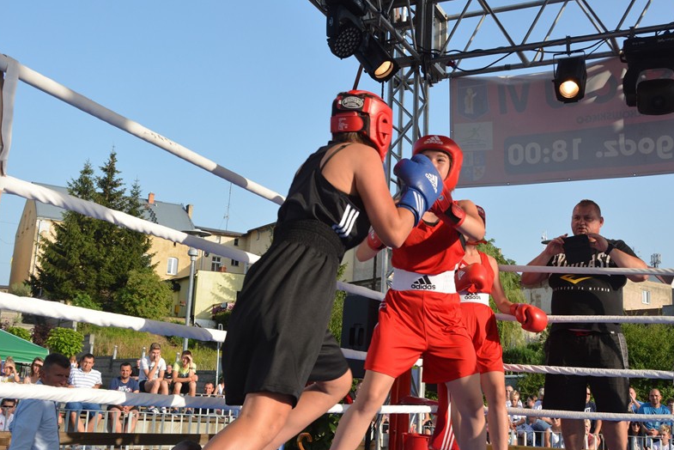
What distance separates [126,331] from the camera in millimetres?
29641

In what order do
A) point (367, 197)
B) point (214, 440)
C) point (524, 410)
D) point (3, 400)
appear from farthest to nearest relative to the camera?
point (3, 400)
point (524, 410)
point (367, 197)
point (214, 440)

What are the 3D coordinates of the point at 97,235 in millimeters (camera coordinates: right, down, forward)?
(-12149, 541, 36432)

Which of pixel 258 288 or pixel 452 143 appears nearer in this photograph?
pixel 258 288

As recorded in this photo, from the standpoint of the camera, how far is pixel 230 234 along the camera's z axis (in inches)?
2015

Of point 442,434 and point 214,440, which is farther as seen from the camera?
point 442,434

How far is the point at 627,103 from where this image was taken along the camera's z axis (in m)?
6.68

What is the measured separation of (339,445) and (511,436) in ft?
17.8

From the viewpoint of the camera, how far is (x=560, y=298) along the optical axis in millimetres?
4154

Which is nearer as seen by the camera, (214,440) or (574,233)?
(214,440)

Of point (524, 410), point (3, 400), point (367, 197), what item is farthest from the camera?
point (3, 400)

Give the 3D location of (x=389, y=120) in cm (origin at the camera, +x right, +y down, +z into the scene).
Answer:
(17, -35, 237)

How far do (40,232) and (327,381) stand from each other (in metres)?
44.7

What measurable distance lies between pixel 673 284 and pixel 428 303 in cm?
4015

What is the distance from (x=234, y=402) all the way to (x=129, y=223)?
0.73 metres

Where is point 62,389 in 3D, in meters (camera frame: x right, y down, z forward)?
(-0.77, 0.46, 2.02)

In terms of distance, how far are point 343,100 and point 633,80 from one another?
16.7ft

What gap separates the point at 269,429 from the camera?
5.89 feet

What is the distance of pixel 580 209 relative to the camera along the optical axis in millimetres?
4143

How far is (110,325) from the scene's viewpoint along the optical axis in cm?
227

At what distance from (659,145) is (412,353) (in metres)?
4.63

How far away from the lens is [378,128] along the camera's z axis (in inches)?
90.1

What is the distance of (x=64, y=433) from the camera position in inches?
126
